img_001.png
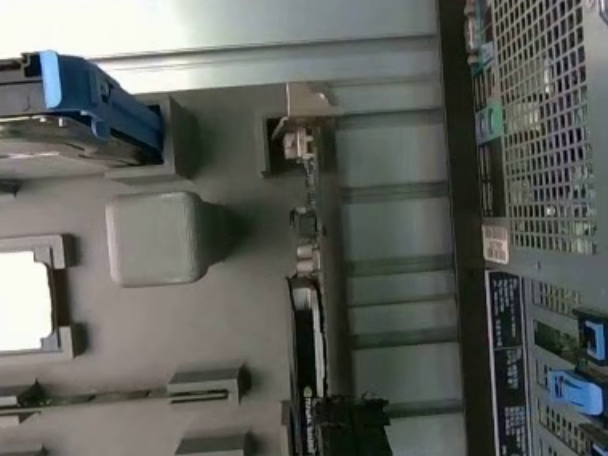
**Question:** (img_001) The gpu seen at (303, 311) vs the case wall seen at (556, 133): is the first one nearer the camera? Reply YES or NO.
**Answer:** NO

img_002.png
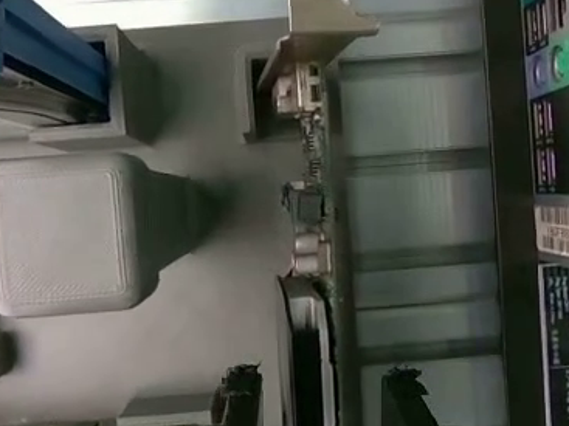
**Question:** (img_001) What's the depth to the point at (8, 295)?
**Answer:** 32.0 cm

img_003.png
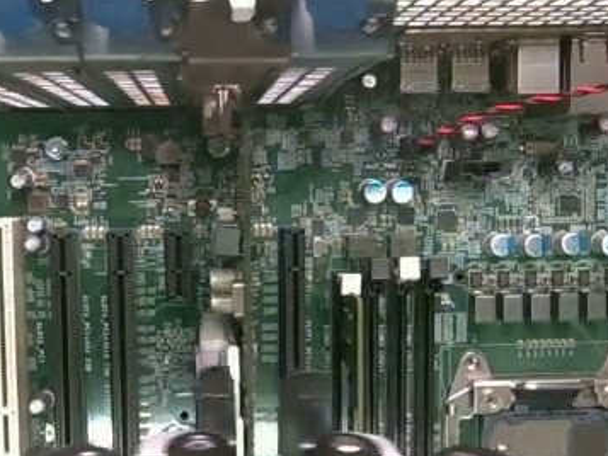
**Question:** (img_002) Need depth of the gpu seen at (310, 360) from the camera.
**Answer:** 17.4 cm

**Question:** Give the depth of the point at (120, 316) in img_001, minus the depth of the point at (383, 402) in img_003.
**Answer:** 8.1 cm

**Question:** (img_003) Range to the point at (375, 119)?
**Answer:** 24.6 cm

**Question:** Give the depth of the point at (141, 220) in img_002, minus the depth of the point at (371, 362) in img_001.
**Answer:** -22.8 cm

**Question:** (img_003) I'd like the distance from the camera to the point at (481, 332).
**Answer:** 25.9 cm

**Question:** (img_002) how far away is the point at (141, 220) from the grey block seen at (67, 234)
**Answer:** 1.3 cm

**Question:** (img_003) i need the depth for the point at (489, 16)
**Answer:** 19.6 cm

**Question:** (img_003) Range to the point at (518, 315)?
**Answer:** 25.4 cm

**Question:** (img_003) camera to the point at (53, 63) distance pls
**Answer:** 13.1 cm

